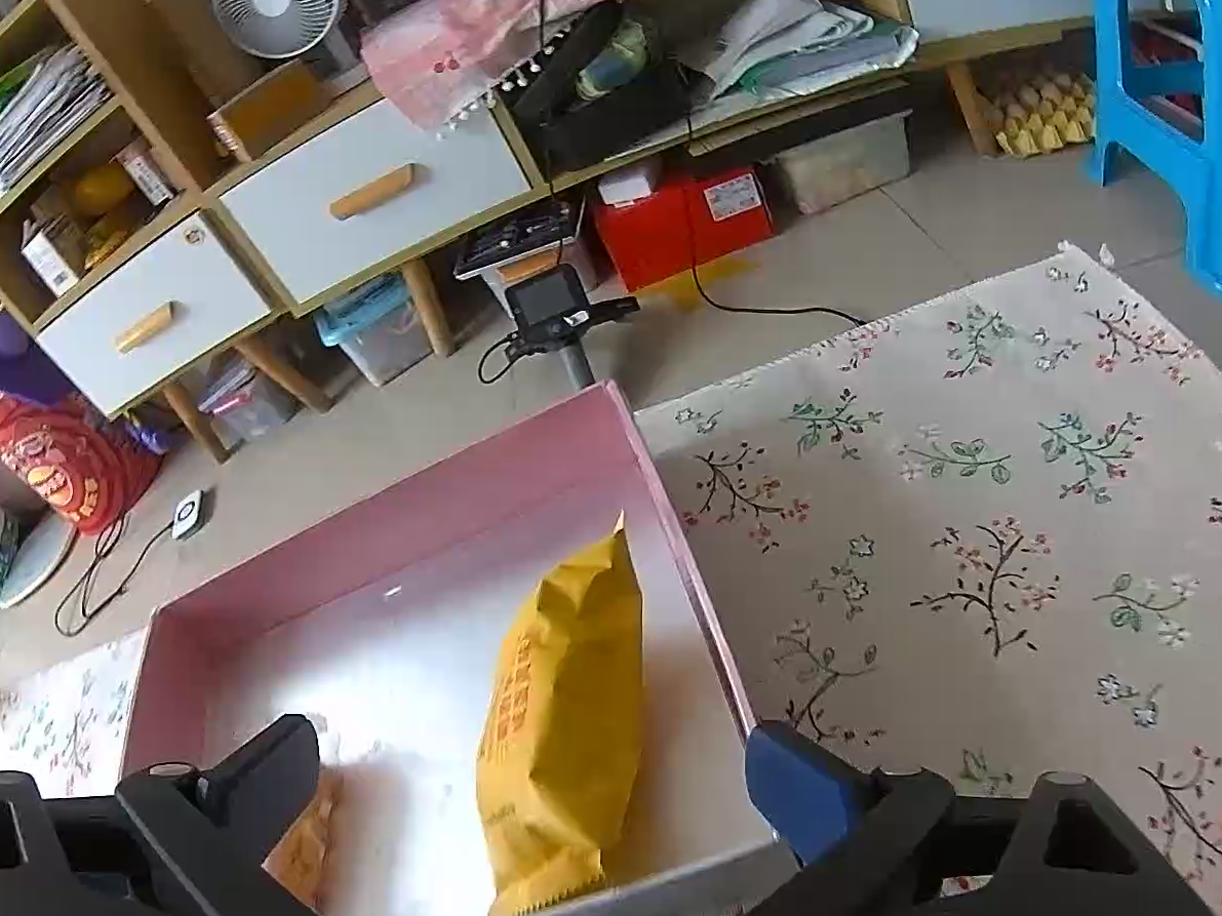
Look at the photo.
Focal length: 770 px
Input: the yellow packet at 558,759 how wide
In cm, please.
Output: About 4.4 cm.
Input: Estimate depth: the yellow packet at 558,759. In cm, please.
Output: The depth is 19.3 cm.
